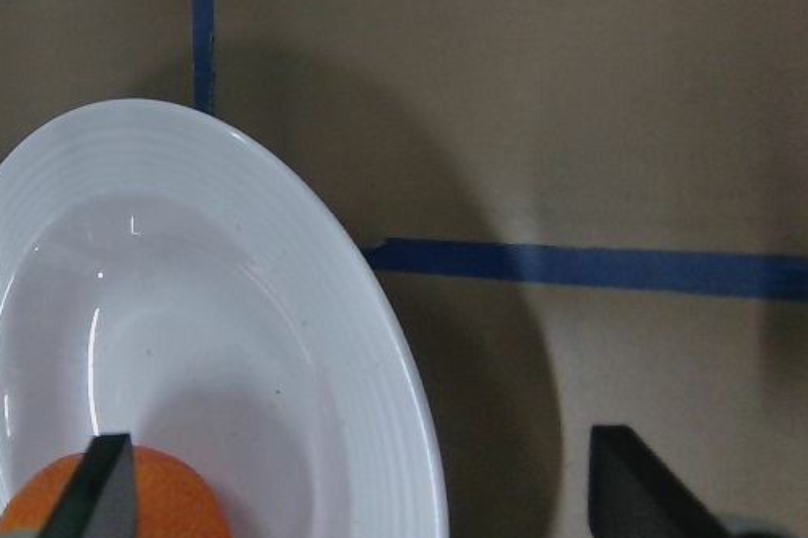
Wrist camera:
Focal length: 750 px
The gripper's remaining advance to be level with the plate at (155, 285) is 103mm.
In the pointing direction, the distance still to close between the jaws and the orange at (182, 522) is 56mm.
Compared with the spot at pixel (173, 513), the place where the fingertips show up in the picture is higher.
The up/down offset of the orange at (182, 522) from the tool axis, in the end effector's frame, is 52mm down.
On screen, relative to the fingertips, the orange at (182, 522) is lower.
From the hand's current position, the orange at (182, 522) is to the left.
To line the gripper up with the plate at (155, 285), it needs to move 64mm to the left.
